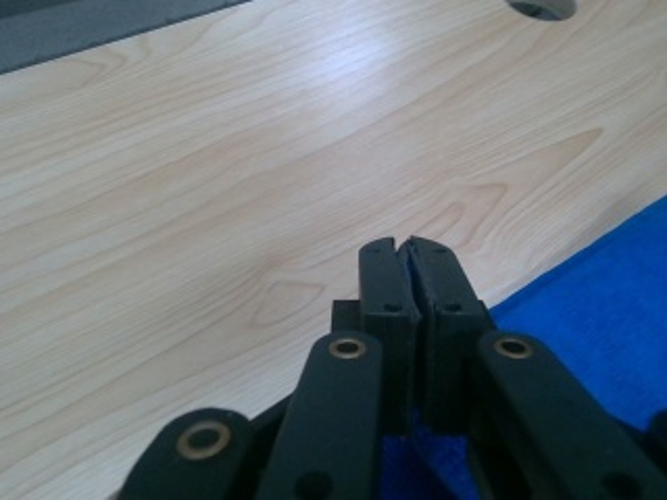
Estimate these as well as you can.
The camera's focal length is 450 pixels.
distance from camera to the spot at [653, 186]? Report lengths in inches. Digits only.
8.3
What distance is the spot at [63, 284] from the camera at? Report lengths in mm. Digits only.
176
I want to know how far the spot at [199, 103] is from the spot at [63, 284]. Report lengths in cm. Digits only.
10.8
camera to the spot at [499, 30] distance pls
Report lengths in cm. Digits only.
27.2
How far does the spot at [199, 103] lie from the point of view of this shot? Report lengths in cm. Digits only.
23.0
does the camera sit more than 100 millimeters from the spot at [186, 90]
Yes
